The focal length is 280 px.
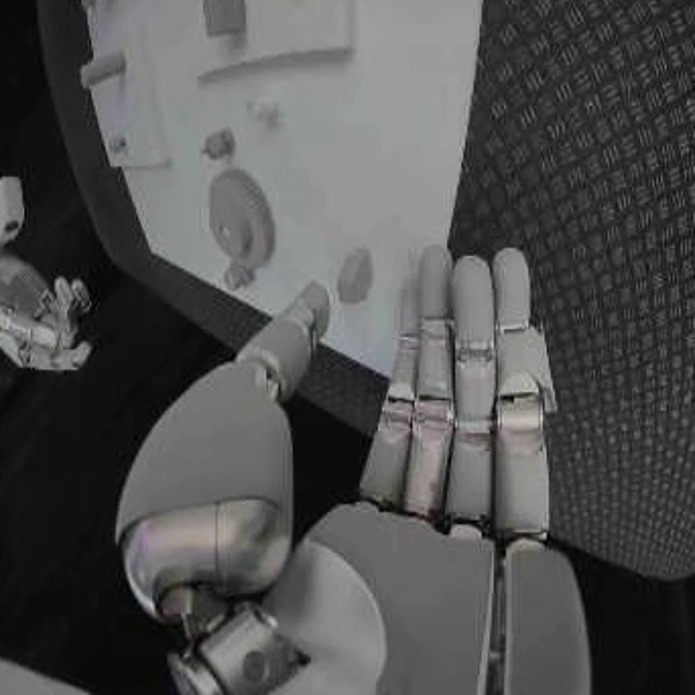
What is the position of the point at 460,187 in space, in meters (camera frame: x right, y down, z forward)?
(0.052, -0.059, 0.115)

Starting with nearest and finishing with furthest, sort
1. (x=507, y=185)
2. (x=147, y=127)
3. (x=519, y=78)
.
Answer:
(x=519, y=78) → (x=507, y=185) → (x=147, y=127)

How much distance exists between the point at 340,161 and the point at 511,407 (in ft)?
0.400

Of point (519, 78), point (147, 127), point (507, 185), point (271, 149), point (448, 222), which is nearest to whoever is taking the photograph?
point (519, 78)

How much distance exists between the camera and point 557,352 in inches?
5.09

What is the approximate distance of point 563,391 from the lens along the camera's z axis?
0.451 ft

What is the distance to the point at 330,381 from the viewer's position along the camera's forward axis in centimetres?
26.7

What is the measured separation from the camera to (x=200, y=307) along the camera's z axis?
347 millimetres

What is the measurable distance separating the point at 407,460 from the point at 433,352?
0.034 metres

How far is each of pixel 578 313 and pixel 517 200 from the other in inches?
2.26

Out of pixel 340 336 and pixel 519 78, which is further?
pixel 340 336

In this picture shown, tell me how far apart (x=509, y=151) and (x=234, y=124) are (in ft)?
0.517

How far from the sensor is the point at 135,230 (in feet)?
1.103

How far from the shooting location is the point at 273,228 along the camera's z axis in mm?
186

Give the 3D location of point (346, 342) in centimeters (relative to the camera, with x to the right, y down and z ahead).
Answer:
(-0.1, -0.3, 21.3)

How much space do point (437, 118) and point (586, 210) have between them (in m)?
0.072

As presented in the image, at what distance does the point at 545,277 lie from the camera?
115 millimetres

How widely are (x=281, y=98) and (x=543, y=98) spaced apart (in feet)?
0.414

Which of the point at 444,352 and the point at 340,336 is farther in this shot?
the point at 340,336

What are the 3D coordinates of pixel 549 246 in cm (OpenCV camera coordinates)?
(9.4, -3.8, 10.6)

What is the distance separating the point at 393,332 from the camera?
0.601 ft

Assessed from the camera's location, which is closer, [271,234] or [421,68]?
[421,68]

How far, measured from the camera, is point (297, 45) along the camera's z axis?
99 millimetres
